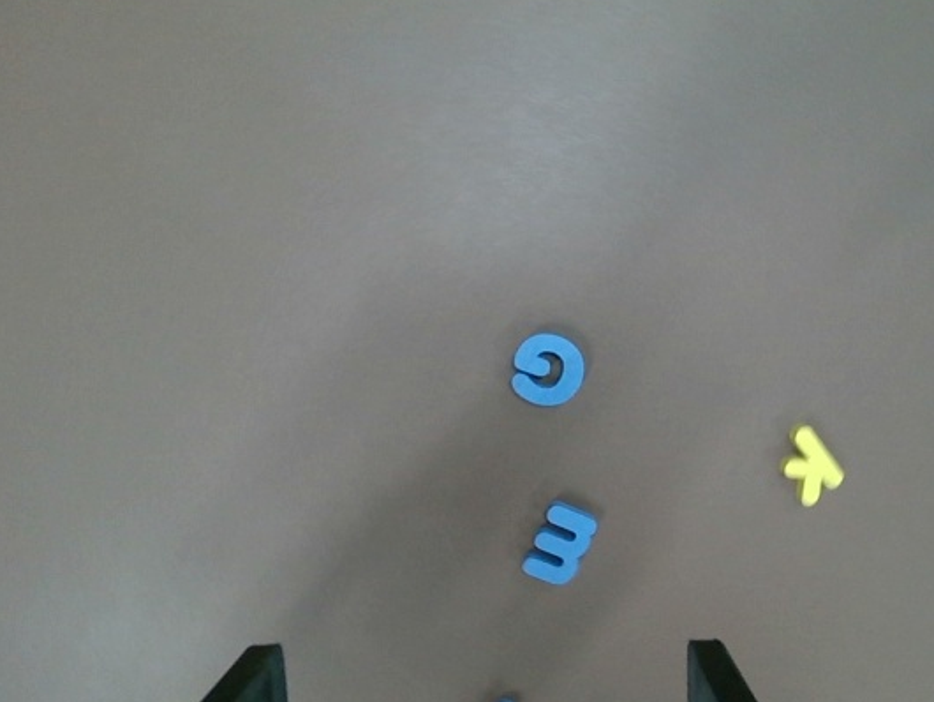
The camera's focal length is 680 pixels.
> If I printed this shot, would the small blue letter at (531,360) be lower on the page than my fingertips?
No.
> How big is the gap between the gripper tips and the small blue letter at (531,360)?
Around 14.6 centimetres, I'd say.
